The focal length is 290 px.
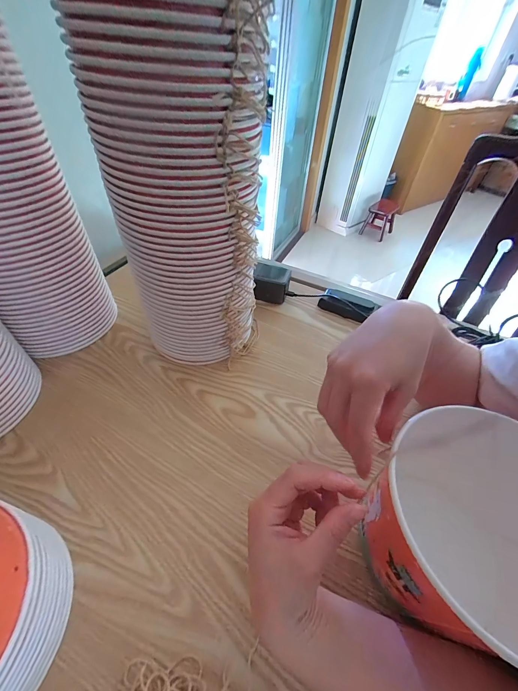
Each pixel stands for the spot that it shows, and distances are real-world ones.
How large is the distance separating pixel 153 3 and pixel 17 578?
0.385 meters

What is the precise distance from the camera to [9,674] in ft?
0.636

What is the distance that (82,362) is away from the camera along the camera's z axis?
16.82 inches

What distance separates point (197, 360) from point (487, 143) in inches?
36.69

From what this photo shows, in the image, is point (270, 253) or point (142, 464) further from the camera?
point (270, 253)

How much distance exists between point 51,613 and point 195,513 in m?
0.129

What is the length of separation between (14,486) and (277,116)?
91.17 inches

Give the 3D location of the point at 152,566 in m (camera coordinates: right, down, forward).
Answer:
(-0.100, 0.207, 0.270)

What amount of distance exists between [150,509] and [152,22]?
0.401 metres

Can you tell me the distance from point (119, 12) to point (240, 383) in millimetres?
362

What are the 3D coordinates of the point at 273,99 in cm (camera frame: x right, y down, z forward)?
(9.2, -160.5, 187.8)

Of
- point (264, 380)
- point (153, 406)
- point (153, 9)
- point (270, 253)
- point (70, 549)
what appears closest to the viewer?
point (153, 9)

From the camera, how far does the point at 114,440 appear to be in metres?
0.349

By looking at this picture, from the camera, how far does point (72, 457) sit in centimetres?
33.4

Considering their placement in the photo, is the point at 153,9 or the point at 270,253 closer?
the point at 153,9

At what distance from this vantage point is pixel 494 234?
0.874 metres

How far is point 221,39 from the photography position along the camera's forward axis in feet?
0.650

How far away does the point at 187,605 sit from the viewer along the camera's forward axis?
0.832 ft

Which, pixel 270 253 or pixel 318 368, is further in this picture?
pixel 270 253

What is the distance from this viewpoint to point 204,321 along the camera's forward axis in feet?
1.370

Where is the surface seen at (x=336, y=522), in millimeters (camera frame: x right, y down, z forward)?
(53, 119, 195)

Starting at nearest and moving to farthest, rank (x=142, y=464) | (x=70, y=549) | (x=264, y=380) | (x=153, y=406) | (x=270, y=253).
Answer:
(x=70, y=549), (x=142, y=464), (x=153, y=406), (x=264, y=380), (x=270, y=253)

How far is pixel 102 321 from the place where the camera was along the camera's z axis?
18.00 inches
